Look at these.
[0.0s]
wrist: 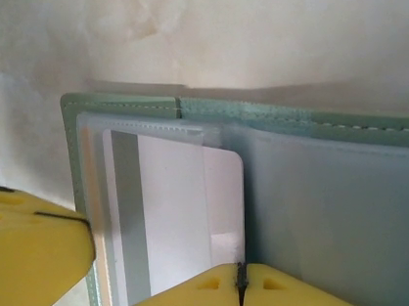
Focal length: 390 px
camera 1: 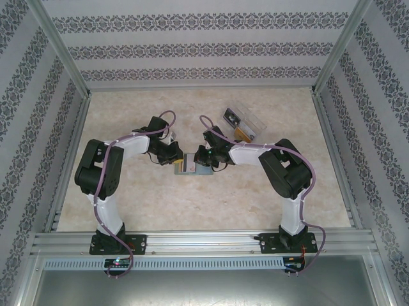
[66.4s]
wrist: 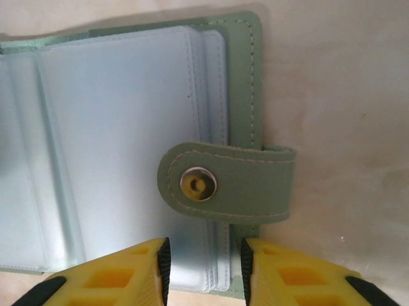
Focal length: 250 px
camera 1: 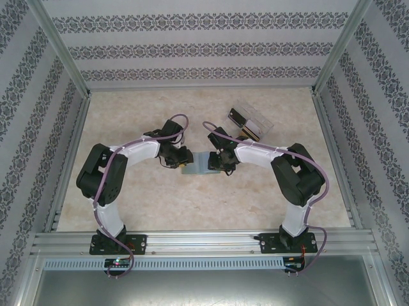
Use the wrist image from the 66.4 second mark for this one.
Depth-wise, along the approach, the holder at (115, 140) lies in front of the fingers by 1.4 cm.
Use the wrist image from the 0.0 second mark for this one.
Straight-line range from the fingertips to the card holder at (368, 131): 4.8 cm.
